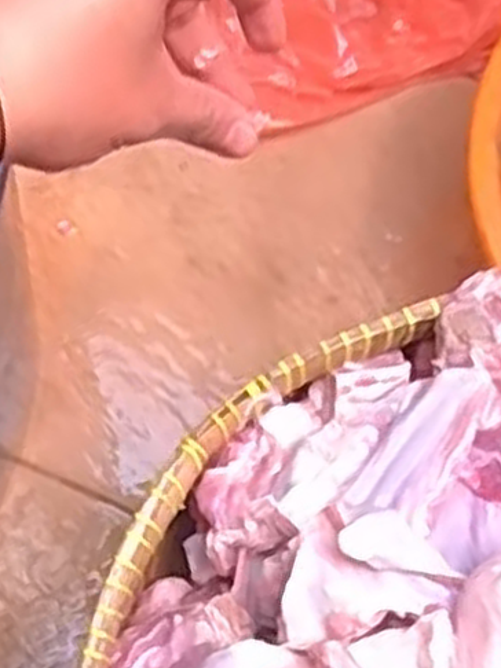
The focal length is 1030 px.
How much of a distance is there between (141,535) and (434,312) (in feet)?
0.534

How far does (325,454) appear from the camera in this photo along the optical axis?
420mm

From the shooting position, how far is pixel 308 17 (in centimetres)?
77.9

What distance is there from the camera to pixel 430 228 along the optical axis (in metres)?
0.771

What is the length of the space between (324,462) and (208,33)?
0.164 metres

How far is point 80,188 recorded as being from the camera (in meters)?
0.741

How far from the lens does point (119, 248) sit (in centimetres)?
74.2

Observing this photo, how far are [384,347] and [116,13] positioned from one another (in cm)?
21.0

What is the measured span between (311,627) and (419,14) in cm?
57.0

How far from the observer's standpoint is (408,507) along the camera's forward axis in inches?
15.09

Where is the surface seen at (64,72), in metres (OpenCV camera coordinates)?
(-0.055, -0.075, 0.315)

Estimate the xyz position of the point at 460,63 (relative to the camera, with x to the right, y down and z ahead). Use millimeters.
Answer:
(146, -185, 796)

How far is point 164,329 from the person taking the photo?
0.738 metres

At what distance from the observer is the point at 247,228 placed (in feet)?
2.479

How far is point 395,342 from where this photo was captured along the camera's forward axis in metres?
0.479

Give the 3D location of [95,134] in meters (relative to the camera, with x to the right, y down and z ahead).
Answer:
(-0.048, -0.060, 0.330)
